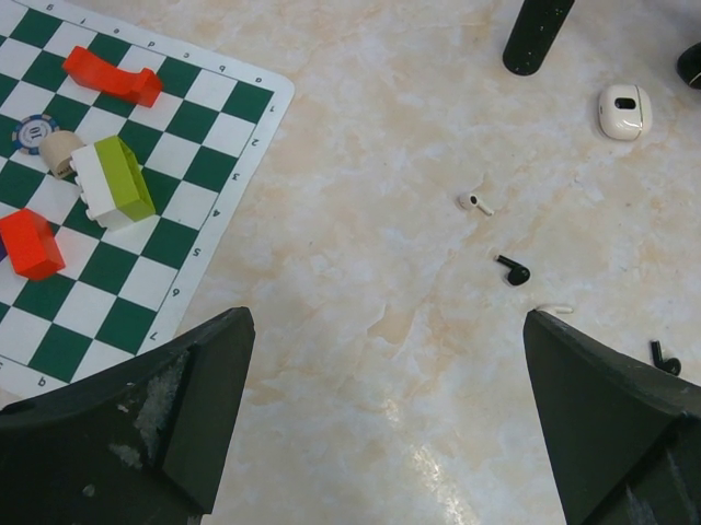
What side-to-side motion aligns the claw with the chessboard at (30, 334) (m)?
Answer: 0.280 to the left
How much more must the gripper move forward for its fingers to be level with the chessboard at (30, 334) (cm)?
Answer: 11.4
